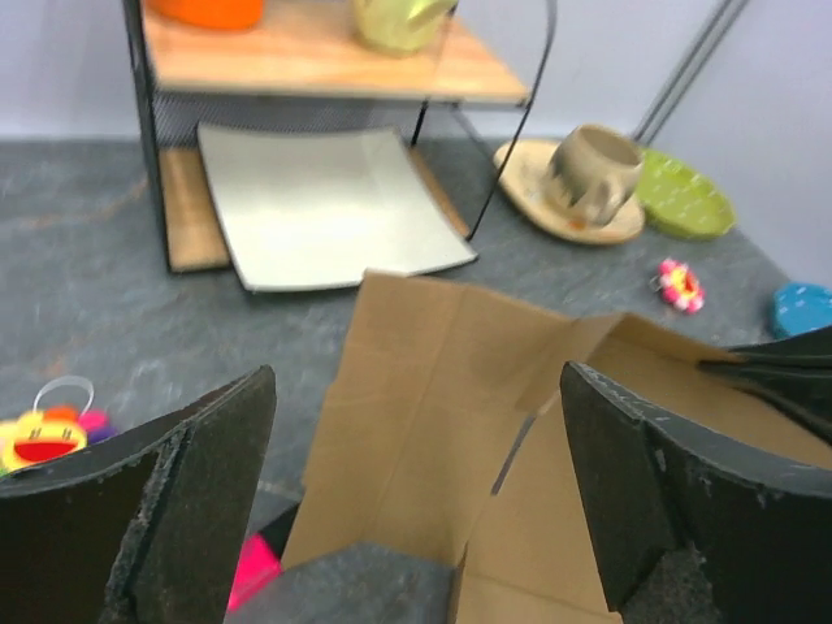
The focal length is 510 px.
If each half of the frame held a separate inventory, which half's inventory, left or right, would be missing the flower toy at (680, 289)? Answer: left
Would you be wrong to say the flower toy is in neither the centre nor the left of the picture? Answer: no
